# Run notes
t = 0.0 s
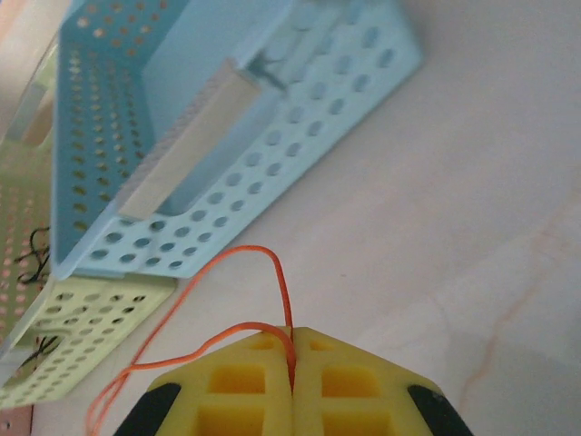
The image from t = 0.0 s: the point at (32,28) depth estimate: 36.3 centimeters
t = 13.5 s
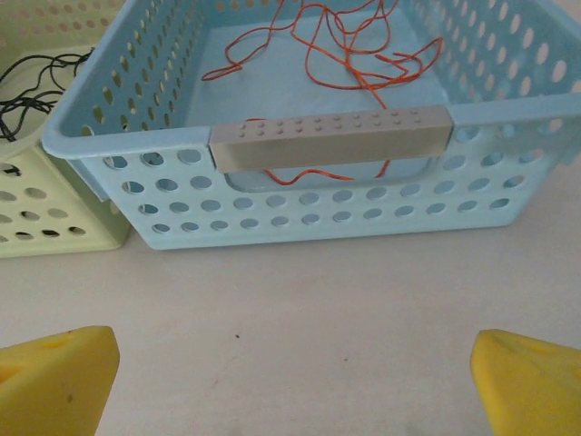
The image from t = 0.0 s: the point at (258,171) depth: 17.7 centimeters
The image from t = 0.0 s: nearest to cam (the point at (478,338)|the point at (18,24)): The point at (478,338)
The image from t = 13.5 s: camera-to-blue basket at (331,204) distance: 15.7 centimeters
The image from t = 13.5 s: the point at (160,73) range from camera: 22.8 centimeters
